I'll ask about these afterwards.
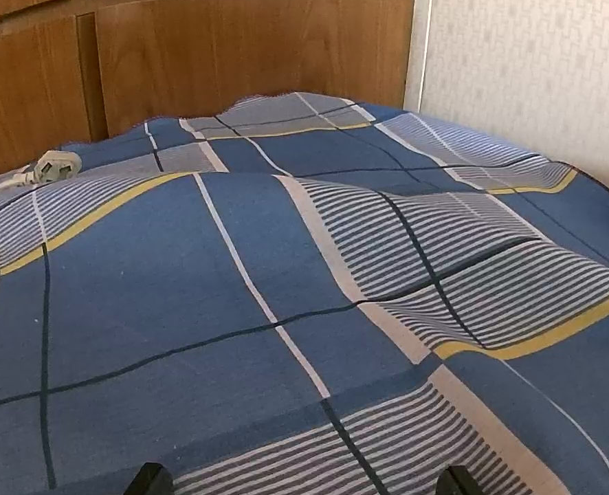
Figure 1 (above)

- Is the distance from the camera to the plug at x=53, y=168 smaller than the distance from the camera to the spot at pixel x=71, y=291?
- No
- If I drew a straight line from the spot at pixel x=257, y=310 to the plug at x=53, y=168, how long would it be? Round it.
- 22 centimeters
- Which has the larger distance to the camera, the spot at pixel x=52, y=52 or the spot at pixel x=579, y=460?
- The spot at pixel x=52, y=52
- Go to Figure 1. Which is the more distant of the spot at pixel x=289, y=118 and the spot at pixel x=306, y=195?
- The spot at pixel x=289, y=118
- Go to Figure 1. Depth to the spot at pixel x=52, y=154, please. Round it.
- 28 centimeters
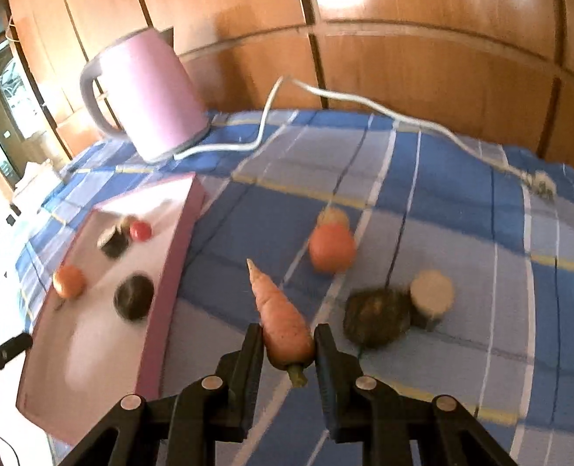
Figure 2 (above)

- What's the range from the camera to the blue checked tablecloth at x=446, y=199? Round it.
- 24 centimeters
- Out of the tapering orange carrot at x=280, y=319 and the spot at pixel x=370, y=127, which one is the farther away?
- The spot at pixel x=370, y=127
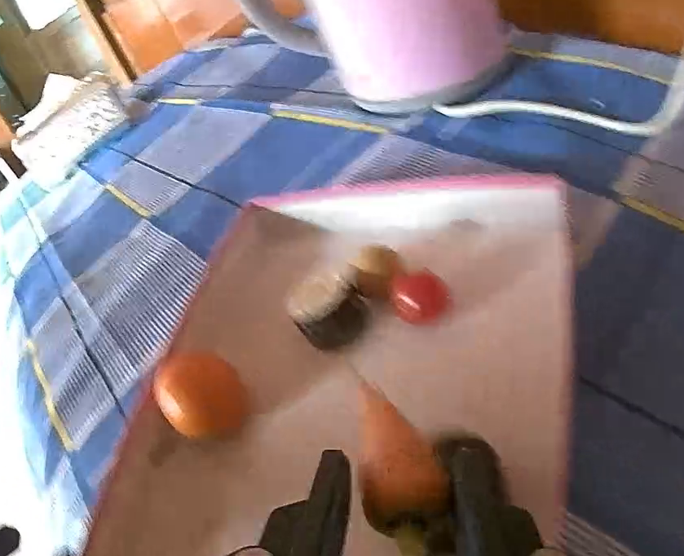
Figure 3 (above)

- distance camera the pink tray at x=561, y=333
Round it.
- 17 centimeters
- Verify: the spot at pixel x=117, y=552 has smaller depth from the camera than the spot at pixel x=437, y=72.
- Yes
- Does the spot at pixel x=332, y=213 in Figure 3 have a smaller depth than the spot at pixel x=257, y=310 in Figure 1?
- No
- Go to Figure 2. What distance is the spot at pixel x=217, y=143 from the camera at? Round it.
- 40 centimeters
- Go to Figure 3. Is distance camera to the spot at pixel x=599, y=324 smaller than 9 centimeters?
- No
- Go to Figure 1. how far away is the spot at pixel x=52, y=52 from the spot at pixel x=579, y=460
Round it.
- 48 centimeters
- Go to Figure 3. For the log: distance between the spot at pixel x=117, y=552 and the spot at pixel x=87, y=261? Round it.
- 29 centimeters
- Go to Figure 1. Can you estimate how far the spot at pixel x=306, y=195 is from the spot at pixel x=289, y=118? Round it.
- 24 centimeters
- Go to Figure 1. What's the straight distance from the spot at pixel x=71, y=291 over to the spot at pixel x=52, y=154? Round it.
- 16 centimeters
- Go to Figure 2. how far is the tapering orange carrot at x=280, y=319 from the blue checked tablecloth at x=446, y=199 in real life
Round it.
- 22 centimeters
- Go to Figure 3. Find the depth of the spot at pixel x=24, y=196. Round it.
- 70 centimeters
